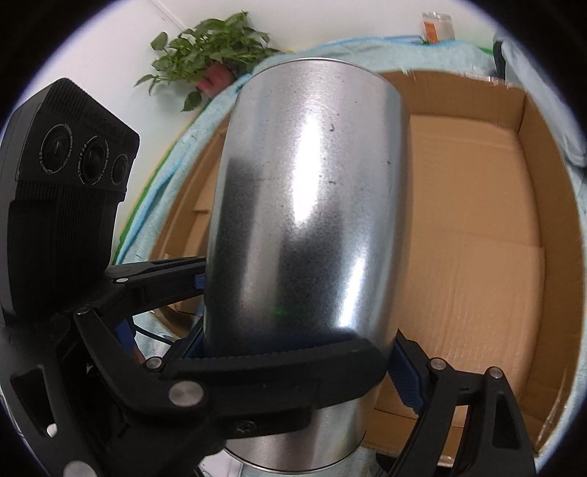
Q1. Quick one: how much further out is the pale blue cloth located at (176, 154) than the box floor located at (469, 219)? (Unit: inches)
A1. 11.9

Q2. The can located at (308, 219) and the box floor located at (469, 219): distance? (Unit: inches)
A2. 7.0

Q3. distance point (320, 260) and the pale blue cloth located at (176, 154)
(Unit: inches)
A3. 21.7

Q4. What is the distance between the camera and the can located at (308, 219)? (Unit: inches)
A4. 2.9

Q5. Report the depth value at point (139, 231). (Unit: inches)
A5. 16.4

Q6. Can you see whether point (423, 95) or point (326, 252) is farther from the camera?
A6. point (423, 95)

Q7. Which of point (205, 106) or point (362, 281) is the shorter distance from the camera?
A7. point (362, 281)

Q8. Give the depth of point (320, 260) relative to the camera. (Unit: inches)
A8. 2.9

